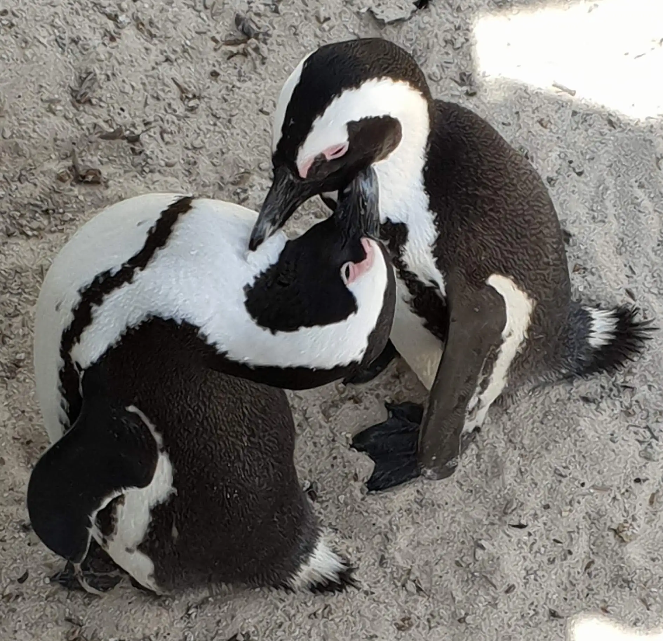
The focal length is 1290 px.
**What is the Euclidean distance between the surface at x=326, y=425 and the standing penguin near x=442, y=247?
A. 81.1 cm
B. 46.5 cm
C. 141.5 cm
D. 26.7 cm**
D

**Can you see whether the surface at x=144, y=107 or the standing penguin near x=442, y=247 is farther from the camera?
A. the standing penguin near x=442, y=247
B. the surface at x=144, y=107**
B

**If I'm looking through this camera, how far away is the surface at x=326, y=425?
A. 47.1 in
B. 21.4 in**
A

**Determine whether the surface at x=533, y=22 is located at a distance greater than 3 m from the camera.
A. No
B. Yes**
A

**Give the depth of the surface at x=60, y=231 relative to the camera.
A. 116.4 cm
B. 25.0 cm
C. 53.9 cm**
A

